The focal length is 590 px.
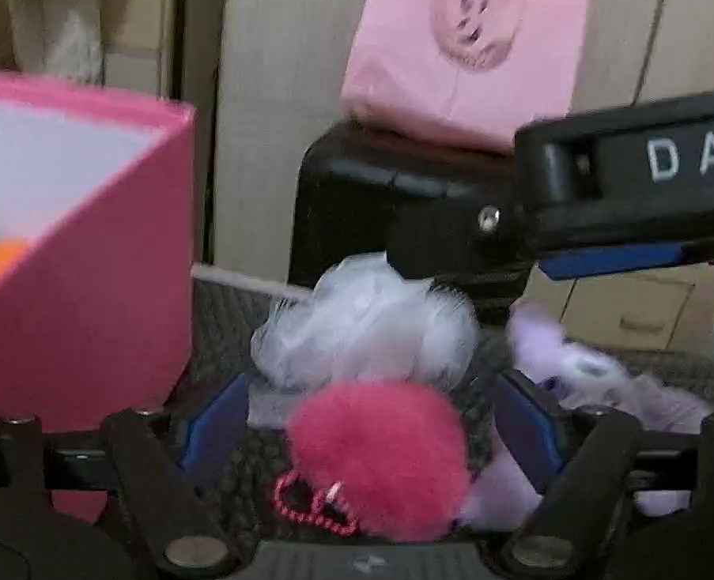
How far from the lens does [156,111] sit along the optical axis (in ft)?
0.616

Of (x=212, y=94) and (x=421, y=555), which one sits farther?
(x=212, y=94)

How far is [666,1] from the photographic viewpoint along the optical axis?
758 mm

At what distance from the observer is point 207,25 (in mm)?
950

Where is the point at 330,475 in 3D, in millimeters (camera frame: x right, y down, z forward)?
(-9, 61, 186)

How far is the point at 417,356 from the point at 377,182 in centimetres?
58.3

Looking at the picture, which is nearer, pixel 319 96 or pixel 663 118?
pixel 663 118

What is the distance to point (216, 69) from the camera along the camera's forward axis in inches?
38.77

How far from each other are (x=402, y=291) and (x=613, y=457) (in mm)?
142

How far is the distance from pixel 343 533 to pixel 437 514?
3.5 centimetres

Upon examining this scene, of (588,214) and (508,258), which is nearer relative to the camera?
(588,214)

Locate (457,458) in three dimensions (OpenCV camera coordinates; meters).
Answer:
(0.033, 0.056, 0.188)

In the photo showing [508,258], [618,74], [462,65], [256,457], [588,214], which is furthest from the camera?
[618,74]

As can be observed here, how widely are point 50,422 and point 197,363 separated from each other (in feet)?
0.372

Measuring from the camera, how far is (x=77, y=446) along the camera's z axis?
0.300 feet

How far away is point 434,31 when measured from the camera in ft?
2.468

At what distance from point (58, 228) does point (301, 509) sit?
0.129m

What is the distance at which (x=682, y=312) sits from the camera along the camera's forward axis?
1.064 metres

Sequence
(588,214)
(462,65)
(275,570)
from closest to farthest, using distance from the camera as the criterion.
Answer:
(275,570) → (588,214) → (462,65)

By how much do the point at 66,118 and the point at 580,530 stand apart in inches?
8.31

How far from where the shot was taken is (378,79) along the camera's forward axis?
2.528ft

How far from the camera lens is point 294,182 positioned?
3.396 feet

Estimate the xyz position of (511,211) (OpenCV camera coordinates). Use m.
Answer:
(0.032, -0.016, 0.119)
